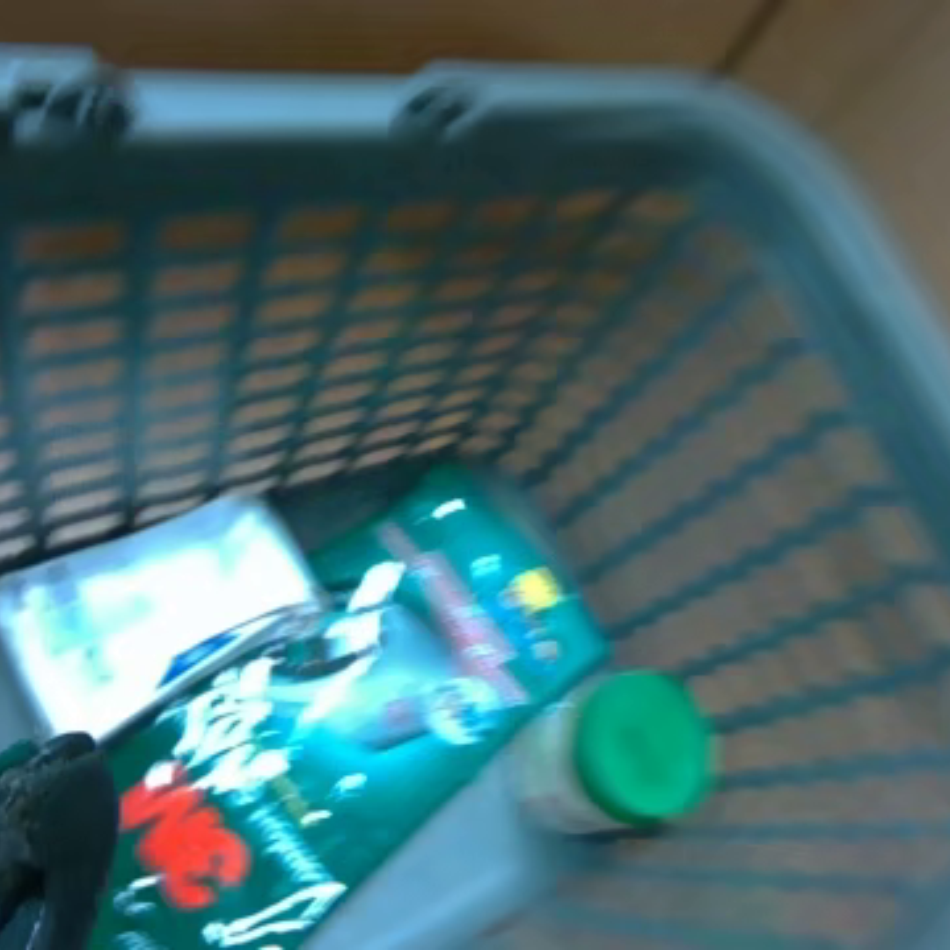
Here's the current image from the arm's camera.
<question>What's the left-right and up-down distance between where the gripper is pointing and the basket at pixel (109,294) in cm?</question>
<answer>13.7 left, 0.8 up</answer>
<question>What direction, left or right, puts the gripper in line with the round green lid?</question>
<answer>right</answer>
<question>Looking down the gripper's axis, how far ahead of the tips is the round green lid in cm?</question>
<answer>22.9</answer>
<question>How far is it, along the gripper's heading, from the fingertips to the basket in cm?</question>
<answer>18.5</answer>
